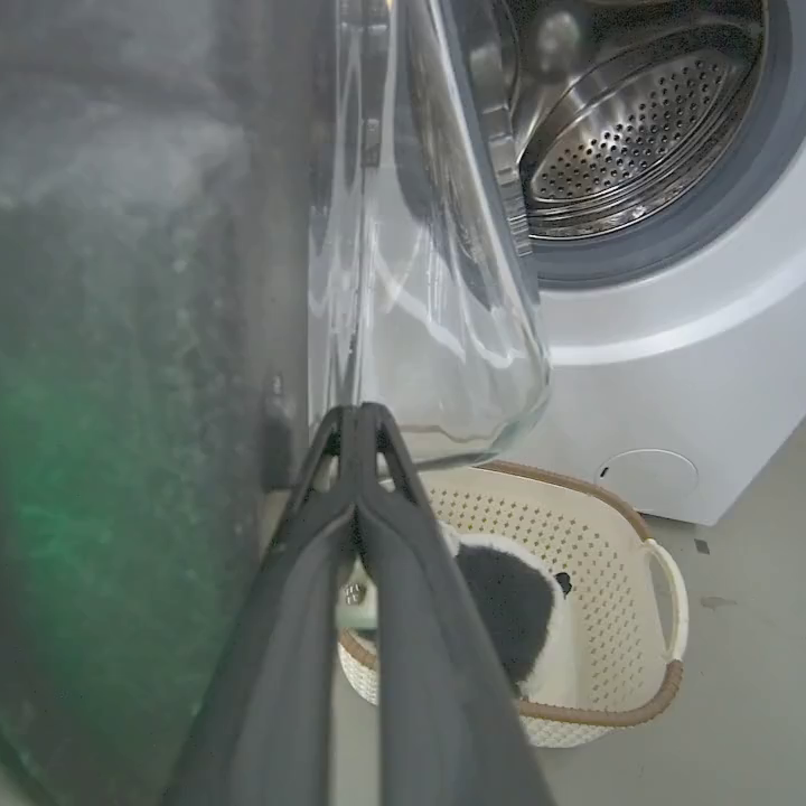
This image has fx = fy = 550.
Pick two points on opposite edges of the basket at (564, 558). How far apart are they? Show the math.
Actual span ≈ 24.6 cm
Edges: (526, 467), (633, 725)
Apparent span = √((633 - 526)² + (725 - 467)²) = 279 px
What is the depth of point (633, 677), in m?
0.46
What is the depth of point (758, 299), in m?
0.49
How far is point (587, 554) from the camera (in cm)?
58.2
